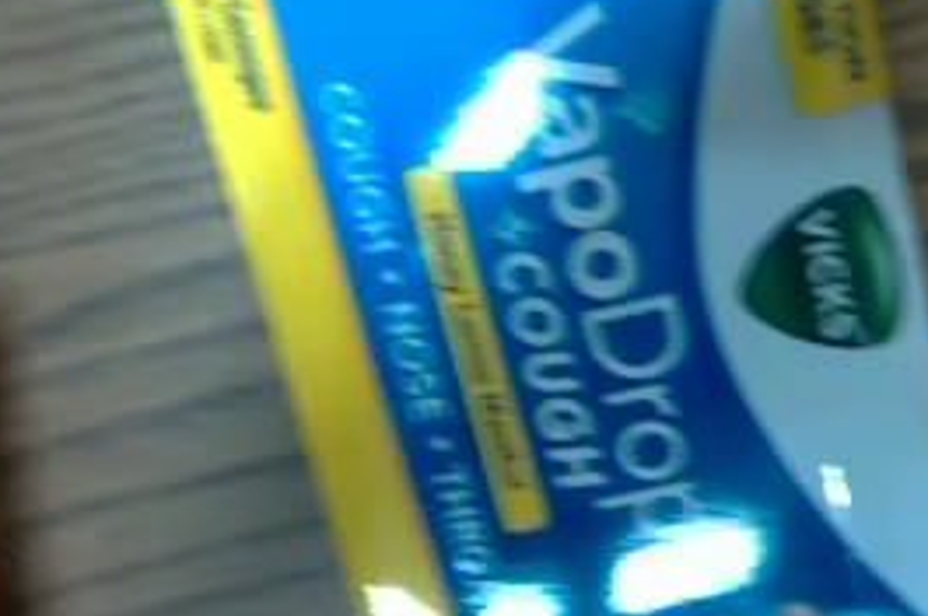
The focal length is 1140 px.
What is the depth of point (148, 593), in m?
0.182
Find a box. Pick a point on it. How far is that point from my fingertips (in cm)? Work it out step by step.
Where the fingertips would meet: pixel (502, 601), depth ~ 9.5 cm
Box: pixel (541, 68), depth ~ 13.2 cm
Ahead = object depth - fingertip depth = 13.2 - 9.5 = 3.7 cm
Right of the fingertips ~ 0.4 cm
Down from the fingertips ~ -4.8 cm
Distance = sqrt(ahead**2 + right**2 + down**2) = sqrt(3.7**2 + 0.4**2 + (-4.8)**2) = 6.1 cm
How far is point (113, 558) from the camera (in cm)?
18.1
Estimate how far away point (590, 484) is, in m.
0.141
